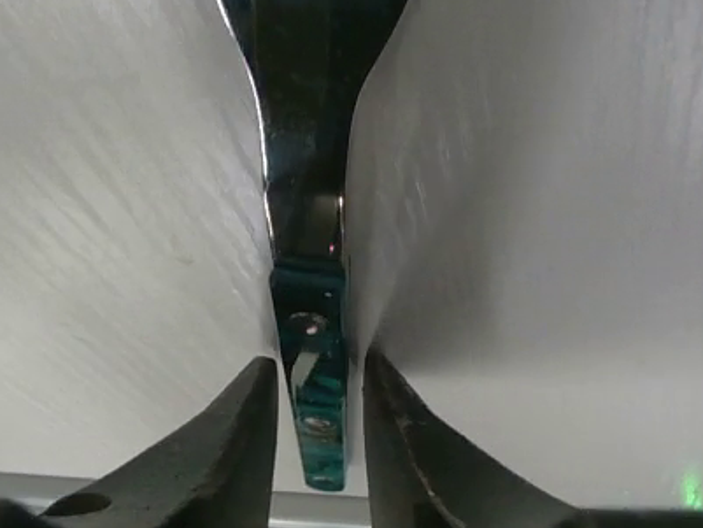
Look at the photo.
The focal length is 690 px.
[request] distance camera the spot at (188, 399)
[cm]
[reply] about 17.9 centimetres
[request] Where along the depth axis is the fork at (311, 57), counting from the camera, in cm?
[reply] about 8.1 centimetres
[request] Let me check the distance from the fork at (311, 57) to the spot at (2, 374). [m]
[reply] about 0.147 metres
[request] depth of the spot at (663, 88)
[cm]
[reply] about 8.2 centimetres
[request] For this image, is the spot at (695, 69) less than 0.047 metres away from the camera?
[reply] nope
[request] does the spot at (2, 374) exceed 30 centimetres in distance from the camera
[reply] nope
